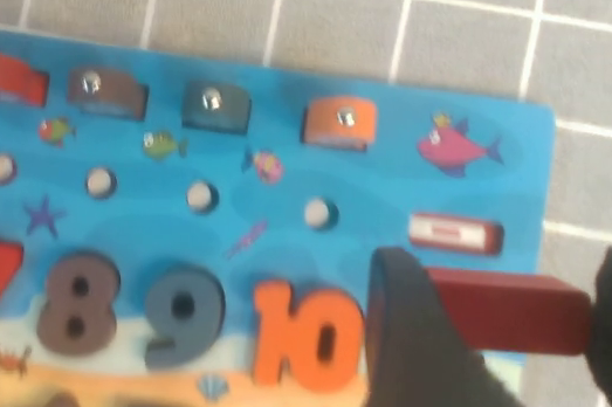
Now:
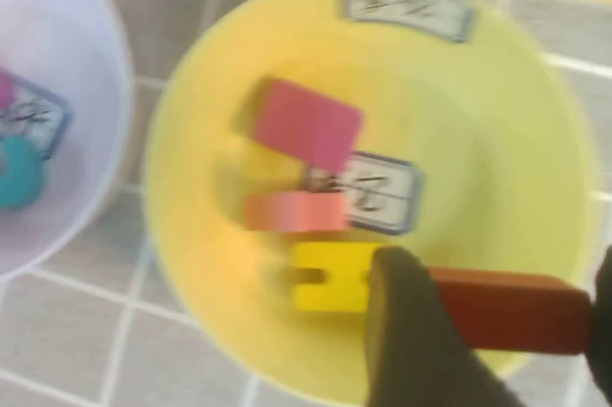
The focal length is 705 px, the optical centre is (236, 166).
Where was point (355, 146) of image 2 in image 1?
out of view
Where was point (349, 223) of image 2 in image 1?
out of view
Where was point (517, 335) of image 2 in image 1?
moved
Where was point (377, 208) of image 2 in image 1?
out of view
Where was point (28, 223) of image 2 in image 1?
out of view
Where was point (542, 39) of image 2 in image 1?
out of view
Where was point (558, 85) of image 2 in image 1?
out of view
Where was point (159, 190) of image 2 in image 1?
out of view
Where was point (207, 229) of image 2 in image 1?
out of view
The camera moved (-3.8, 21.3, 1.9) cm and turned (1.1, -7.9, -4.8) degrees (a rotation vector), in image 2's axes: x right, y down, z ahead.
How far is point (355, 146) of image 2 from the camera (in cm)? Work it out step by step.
Match in image 1: out of view, so can't triangulate
Depth ≈ 23.7 cm
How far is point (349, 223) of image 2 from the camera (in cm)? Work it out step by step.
Match in image 1: out of view, so can't triangulate
Depth ≈ 23.4 cm
